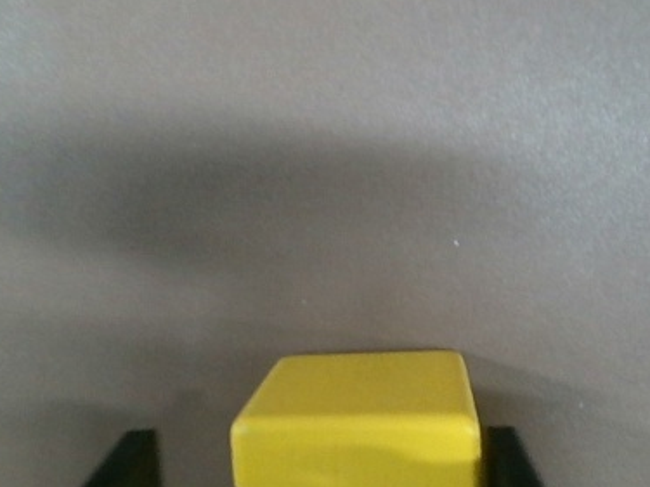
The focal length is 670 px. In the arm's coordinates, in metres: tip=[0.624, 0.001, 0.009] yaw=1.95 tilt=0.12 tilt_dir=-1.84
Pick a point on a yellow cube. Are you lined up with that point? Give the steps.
Yellow cube: at (356, 449)
Spot straight below the gripper: (322, 463)
Error right in the picture ≈ 0.011 m
Error up in the picture ≈ 0.015 m
Picture right, in the arm's axes = (cos(yaw), sin(yaw)) = (cos(1.95), sin(1.95)) = (-0.370, 0.929)
Picture up, in the arm's axes = (-sin(yaw), cos(yaw)) = (-0.929, -0.370)
Move = error right · picture right + error up · picture up = 0.011 · (-0.370, 0.929) + 0.015 · (-0.929, -0.370) = (-0.018, 0.005) m
New position = tip + move = (0.624, 0.001) + (-0.018, 0.005) = (0.606, 0.006) m
Distance to move = √((-0.018)² + 0.005²) = 0.019 m
Lined up (within 0.02 m)? 0.019 < 0.02, so yes
